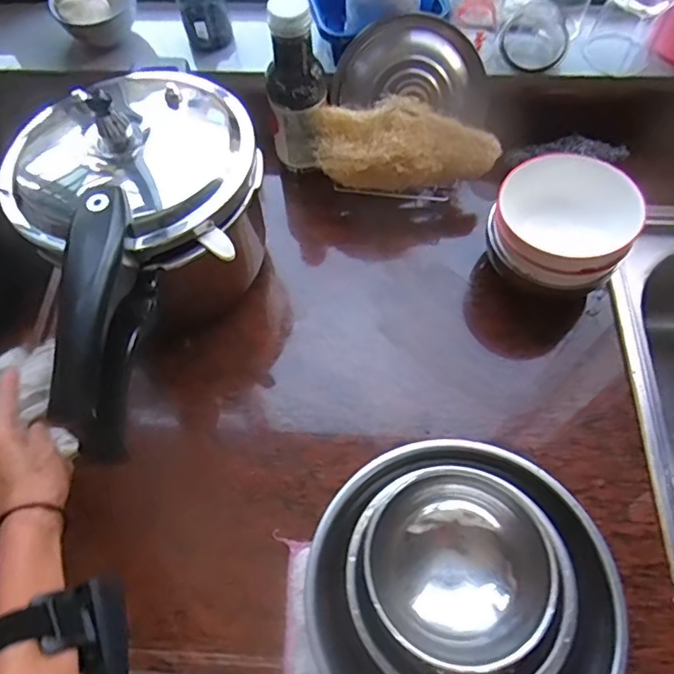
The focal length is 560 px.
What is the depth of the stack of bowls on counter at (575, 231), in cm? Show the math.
Endpoints: (486, 223), (644, 223)
Actual size ≈ 16.3 cm
Size in the image = 644 − 486 = 158 px
Distance = focal length × actual size ÷ size in the image = 560 × 16.3 ÷ 158 = 57.8 cm
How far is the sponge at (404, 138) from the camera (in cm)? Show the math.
Endpoints: (314, 157), (494, 135)
Actual size ≈ 19.4 cm
Size in the image = √((494 − 314)² + (157 − 135)²) = 181 px
Distance = focal length × actual size ÷ size in the image = 560 × 19.4 ÷ 181 = 60.0 cm
